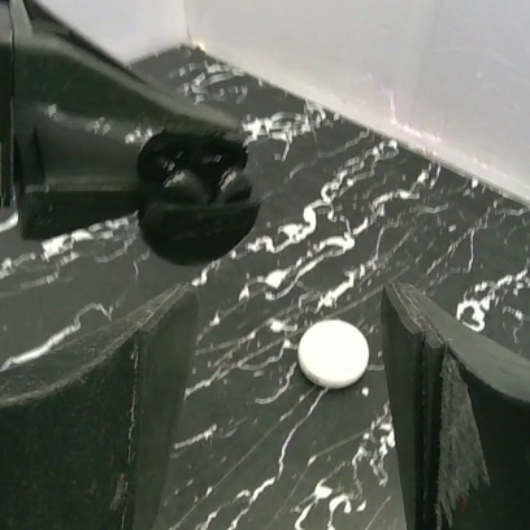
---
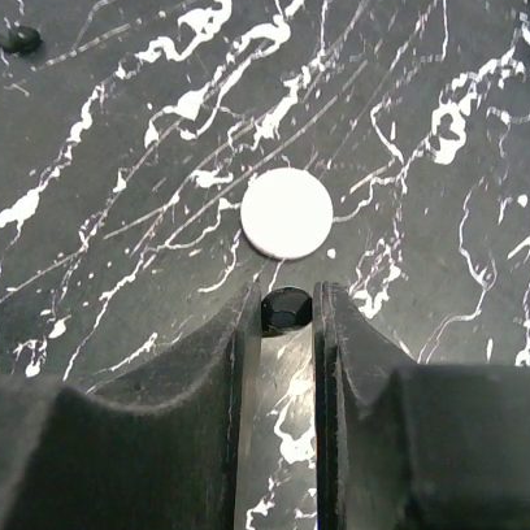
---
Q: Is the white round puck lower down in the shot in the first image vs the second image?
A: Yes
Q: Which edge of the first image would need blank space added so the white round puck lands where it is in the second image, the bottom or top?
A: Bottom
